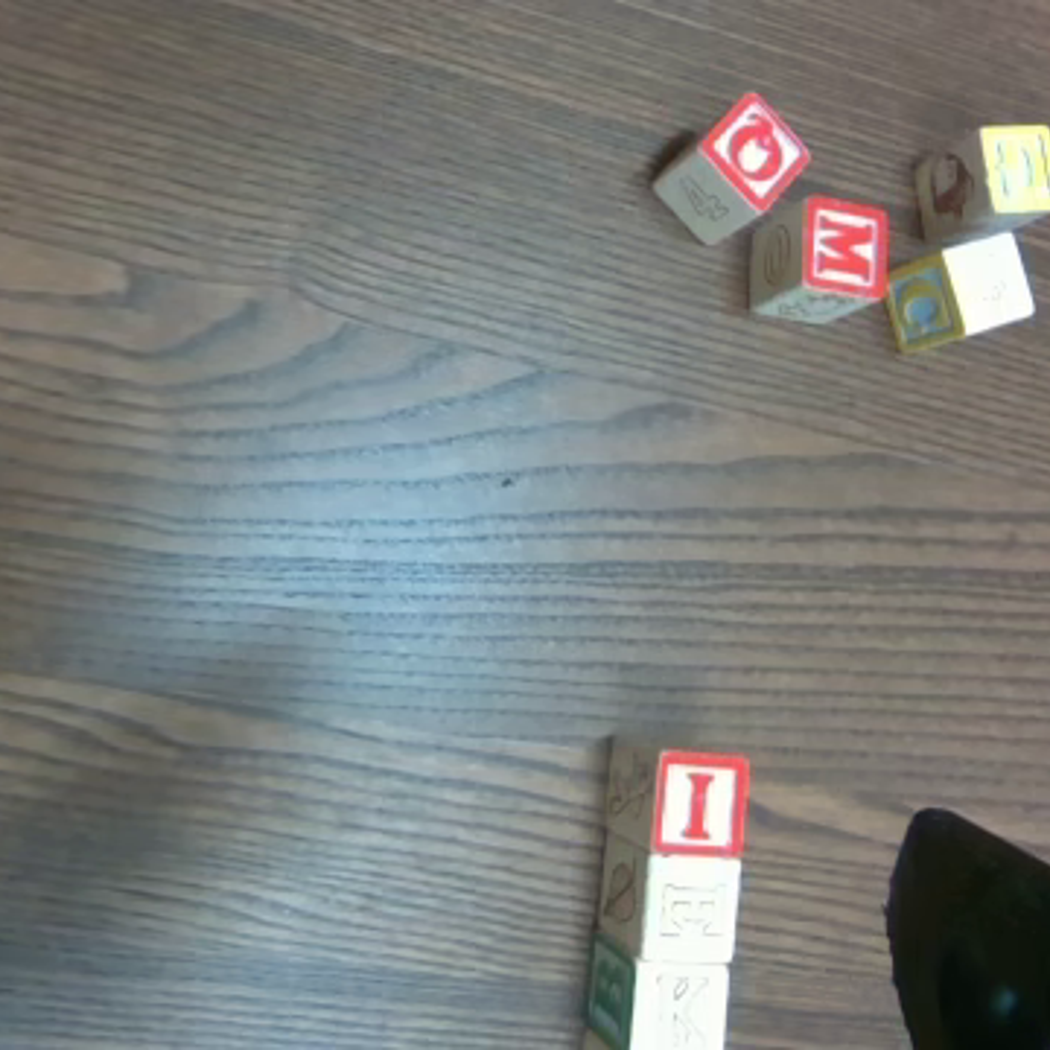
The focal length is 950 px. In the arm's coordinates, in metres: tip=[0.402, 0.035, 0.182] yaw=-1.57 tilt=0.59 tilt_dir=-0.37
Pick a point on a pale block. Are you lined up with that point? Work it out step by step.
Pale block: pixel (692, 905)
Going straight down, the gripper lands at: (230, 695)
Gap right in the image ≈ 0.132 m
Gap up in the image ≈ -0.060 m
Image right, in the arm's axes = (cos(yaw), sin(yaw)) = (cos(-1.57), sin(-1.57)) = (0.001, -1.000)
Image up, in the arm's axes = (-sin(yaw), cos(yaw)) = (1.000, 0.001)
Move = gap right * image right + gap up * image up = 0.132 * (0.001, -1.000) + (-0.060) * (1.000, 0.001) = (-0.060, -0.132) m
Target = tip + move = (0.402, 0.035) + (-0.060, -0.132) = (0.342, -0.097) m
Distance to move = sqrt((-0.060)^2 + (-0.132)^2) = 0.145 m
Lined up (within 0.02 m)? 0.145 >= 0.02, so no
